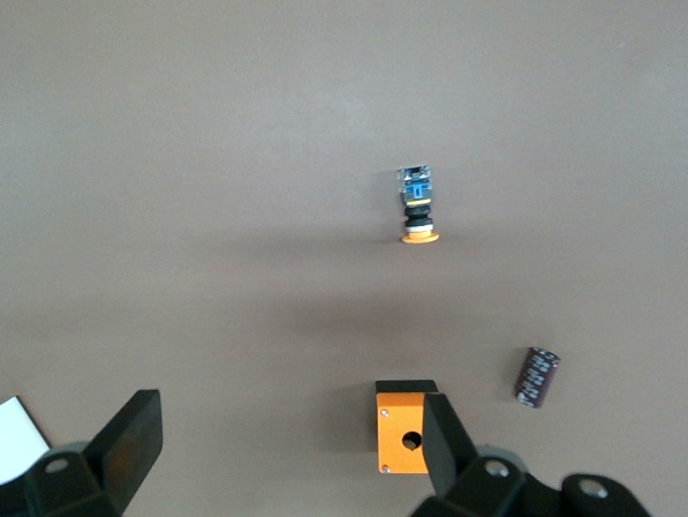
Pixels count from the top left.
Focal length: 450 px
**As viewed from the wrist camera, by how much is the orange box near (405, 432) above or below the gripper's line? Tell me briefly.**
Just 17.7 centimeters down.

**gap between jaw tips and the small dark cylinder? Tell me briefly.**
Close to 41.9 centimeters.

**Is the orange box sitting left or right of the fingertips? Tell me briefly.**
Hmm, right.

